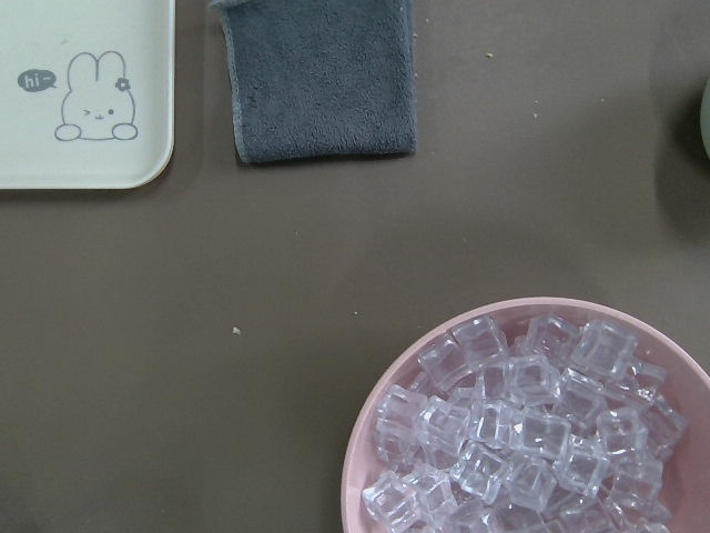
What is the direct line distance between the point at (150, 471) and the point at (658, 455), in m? Approx. 0.323 m.
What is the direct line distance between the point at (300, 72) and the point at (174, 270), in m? Approx. 0.162 m.
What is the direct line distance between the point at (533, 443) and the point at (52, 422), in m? Approx. 0.323 m.
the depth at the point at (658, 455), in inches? Approx. 11.1 in.
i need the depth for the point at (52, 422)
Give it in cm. Approx. 36.3 cm.
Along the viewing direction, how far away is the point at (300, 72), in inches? Approx. 13.7 in.
